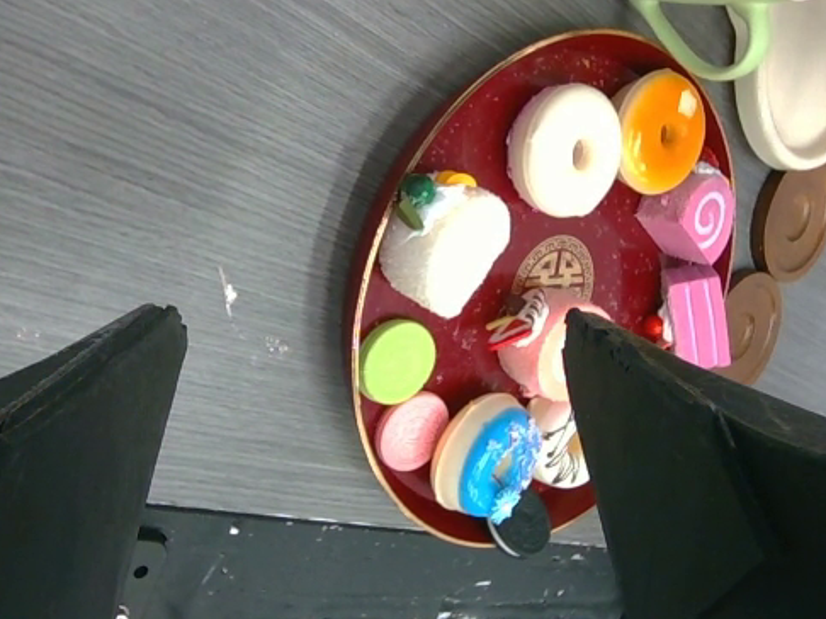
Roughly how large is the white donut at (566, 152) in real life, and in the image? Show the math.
True size ≈ 6.6 cm
Opposite edges: (564, 85), (564, 216)
Apparent size = 216 − 85 = 131 px
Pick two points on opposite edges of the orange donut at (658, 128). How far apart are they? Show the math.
True size ≈ 6.9 cm
Opposite edges: (655, 71), (665, 192)
Apparent size = √((665 − 655)² + (192 − 71)²) = 121 px
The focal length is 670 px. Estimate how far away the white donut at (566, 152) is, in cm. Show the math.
Distance = focal length × true size / apparent size = 670 × 6.6 / 131 = 33.8 cm
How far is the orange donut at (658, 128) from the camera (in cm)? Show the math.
Distance = focal length × true size / apparent size = 670 × 6.9 / 121 = 38.2 cm
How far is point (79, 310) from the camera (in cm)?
25.7
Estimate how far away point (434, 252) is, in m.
0.29
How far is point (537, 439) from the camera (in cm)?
36.7
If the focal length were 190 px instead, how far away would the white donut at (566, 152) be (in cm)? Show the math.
Distance = focal length × true size / apparent size = 190 × 6.6 / 131 = 9.6 cm
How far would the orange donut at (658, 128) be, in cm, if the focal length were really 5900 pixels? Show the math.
Distance = focal length × true size / apparent size = 5900 × 6.9 / 121 = 336.4 cm
